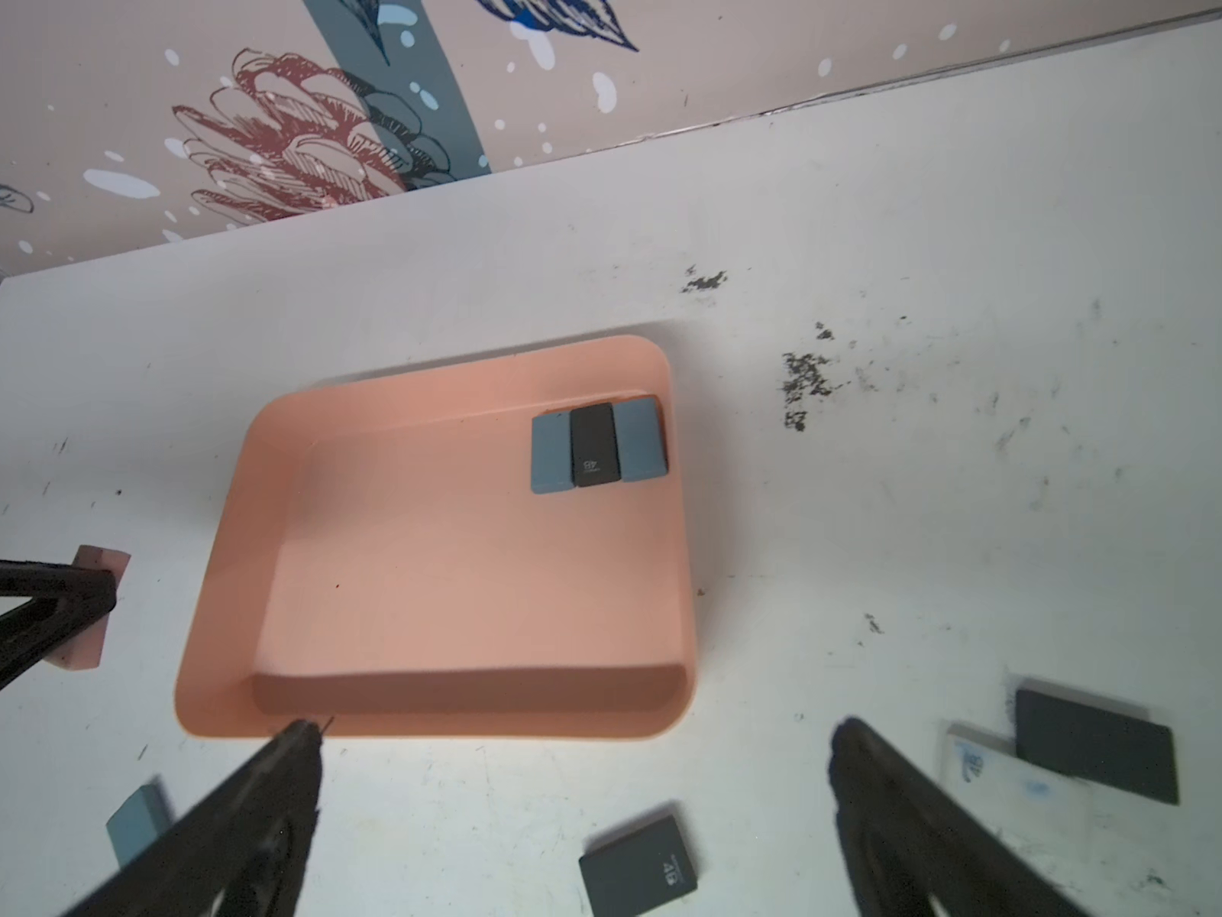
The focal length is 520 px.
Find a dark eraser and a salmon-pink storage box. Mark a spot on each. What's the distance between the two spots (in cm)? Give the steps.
Dark eraser: pixel (1091, 743), depth ≈ 19.5 cm
Salmon-pink storage box: pixel (419, 600), depth ≈ 29.7 cm
Offset in the image plane ≈ 28.7 cm
Depth offset = 29.7 - 19.5 = 10.2 cm
Straight-line distance = √(offset in the image plane² + depth offset²) = √(28.7² + 10.2²) = 30.5 cm
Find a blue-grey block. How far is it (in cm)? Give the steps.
Location: (638, 415)
Opposite edges: (634, 400), (645, 479)
Apparent size = √((645 - 634)² + (479 - 400)²) = 80 px
Actual size ≈ 4.5 cm
Depth = focal length · actual size / apparent size = 520 · 4.5 / 80 = 29.2 cm
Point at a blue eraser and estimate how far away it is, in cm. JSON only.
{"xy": [139, 823], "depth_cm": 27.8}
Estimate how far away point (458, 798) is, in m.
0.253
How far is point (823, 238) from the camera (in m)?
0.326
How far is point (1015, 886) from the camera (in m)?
0.060
